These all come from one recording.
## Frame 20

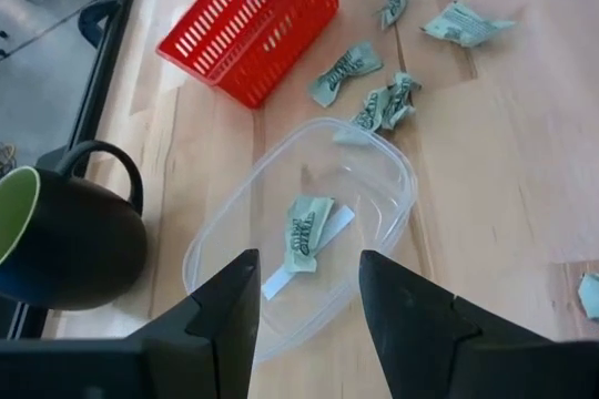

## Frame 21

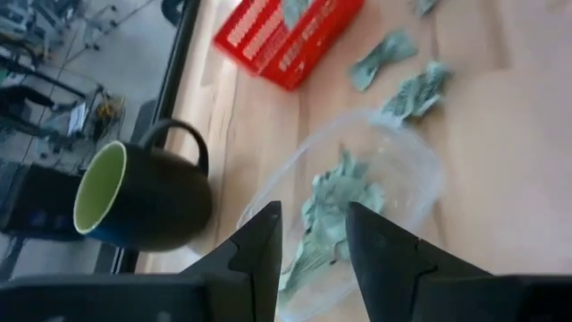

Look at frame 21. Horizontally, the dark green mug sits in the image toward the left.
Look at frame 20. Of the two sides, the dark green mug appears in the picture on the left.
